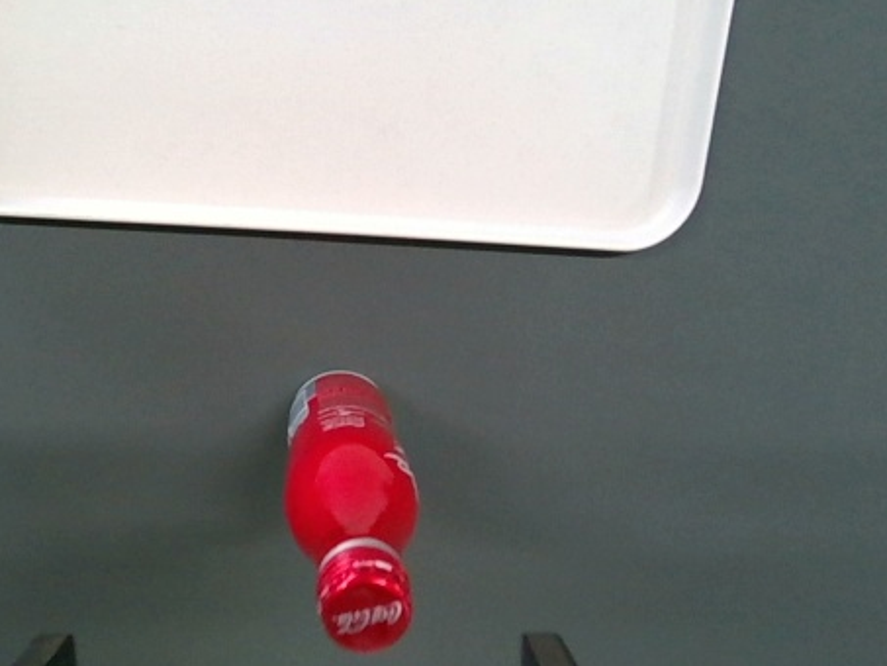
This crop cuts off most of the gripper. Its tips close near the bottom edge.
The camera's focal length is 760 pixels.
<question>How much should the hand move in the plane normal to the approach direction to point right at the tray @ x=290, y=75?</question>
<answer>It's 1.3 cm left and 17.2 cm up.</answer>
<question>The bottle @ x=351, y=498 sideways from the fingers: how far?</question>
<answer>Maybe 1.4 cm right.</answer>
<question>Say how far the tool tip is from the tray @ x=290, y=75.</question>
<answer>Around 27.8 cm to the tray @ x=290, y=75.</answer>
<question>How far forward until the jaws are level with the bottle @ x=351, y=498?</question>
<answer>10.2 cm from the fingertips.</answer>
